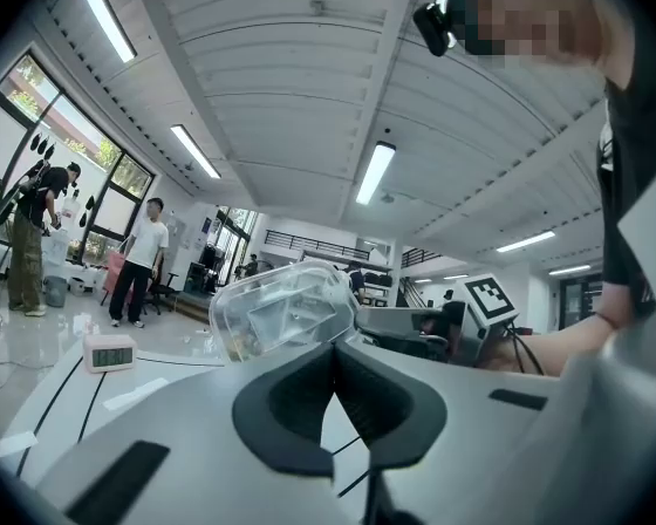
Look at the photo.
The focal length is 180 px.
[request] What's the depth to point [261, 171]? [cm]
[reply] It's about 275.7cm away.
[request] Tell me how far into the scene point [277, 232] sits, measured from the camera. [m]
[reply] Estimated at 4.223m.
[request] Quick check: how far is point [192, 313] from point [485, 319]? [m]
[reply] Around 3.881m.
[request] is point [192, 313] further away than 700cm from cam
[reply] no
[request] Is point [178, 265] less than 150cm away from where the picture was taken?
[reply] no
